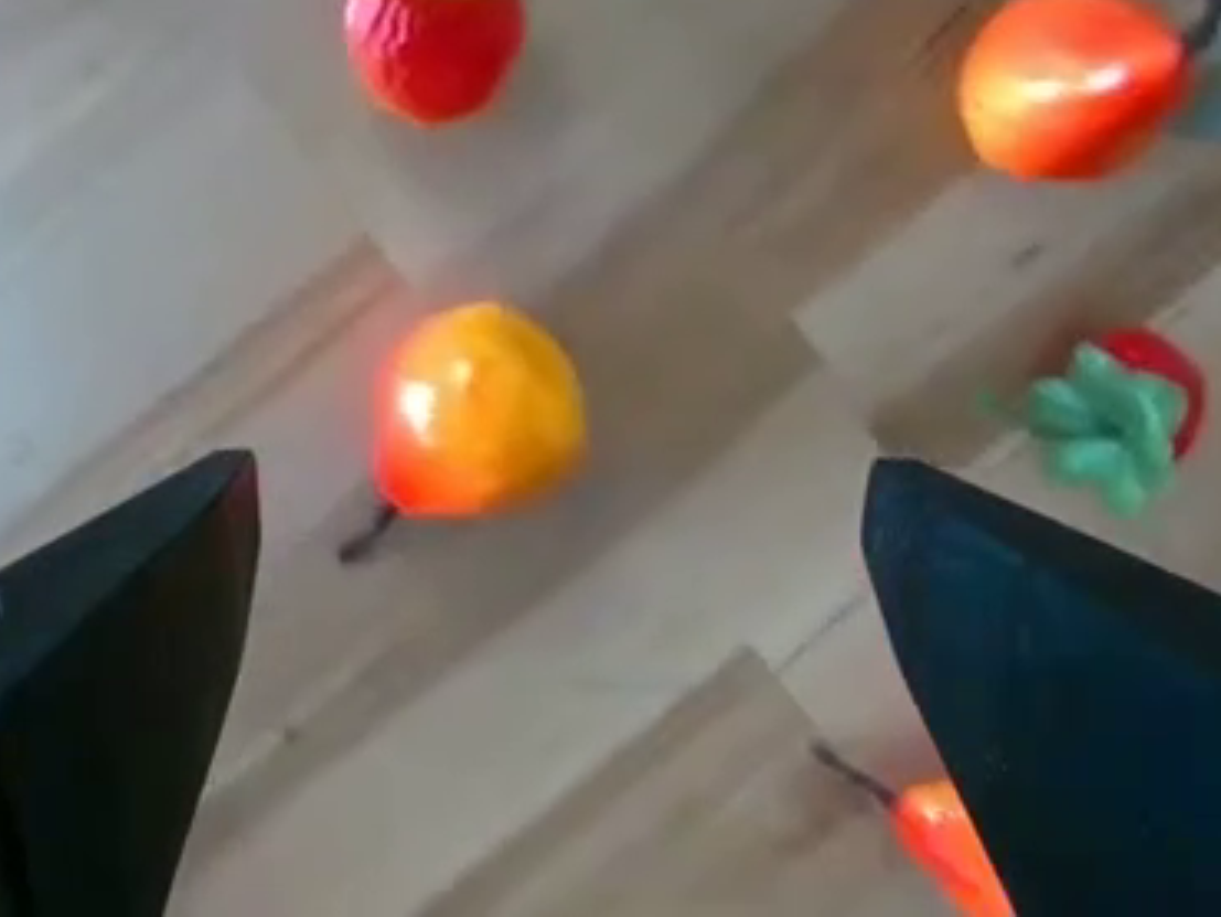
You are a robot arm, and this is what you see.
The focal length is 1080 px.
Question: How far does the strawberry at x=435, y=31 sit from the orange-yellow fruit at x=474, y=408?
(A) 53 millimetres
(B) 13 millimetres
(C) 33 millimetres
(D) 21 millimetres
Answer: (A)

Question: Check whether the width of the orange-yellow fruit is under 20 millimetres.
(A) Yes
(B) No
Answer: (B)

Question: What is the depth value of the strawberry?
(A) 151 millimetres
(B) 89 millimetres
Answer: (A)

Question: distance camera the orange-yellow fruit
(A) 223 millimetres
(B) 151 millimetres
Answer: (B)

